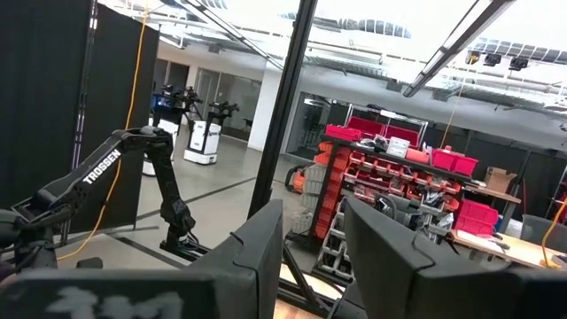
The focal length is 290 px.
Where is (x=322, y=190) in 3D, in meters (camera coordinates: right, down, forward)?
(0.366, 0.278, 2.731)

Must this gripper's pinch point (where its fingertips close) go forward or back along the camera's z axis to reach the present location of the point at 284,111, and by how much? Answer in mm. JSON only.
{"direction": "forward", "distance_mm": 637}

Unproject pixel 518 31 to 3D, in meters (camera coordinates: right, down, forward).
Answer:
(2.651, -1.465, 3.204)

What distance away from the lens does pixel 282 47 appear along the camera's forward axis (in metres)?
4.86

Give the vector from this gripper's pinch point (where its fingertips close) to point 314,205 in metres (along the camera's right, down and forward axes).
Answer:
(0.282, 0.421, 2.736)

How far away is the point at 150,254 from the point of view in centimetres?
227.1

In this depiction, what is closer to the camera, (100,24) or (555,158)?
(100,24)

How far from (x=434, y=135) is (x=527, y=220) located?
6.000 feet

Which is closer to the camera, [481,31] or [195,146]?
[481,31]

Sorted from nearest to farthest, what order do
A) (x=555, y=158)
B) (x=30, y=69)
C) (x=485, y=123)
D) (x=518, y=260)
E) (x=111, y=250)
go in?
(x=30, y=69) < (x=518, y=260) < (x=111, y=250) < (x=555, y=158) < (x=485, y=123)

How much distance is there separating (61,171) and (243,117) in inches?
142.42

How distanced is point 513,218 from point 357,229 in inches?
185.33

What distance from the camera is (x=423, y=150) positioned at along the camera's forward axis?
7.128ft

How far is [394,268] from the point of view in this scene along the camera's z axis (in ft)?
0.22

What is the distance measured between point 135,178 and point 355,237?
268.7 cm

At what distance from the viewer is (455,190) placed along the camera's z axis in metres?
2.05

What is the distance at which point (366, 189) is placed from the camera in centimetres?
236.0

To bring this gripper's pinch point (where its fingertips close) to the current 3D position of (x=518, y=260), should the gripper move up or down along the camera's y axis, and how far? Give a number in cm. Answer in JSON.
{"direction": "down", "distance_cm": 65.6}

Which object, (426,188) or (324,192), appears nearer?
(426,188)

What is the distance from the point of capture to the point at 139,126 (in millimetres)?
2202

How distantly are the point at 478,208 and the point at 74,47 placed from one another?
9.870 ft

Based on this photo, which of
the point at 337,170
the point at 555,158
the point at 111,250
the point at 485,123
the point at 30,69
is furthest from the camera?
the point at 485,123

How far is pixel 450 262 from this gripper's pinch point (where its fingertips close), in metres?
0.06

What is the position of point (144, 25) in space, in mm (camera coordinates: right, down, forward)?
(-1002, -972, 2033)

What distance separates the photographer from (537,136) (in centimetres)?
414.4

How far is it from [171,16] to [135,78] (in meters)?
3.23

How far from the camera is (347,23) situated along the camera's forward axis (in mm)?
3571
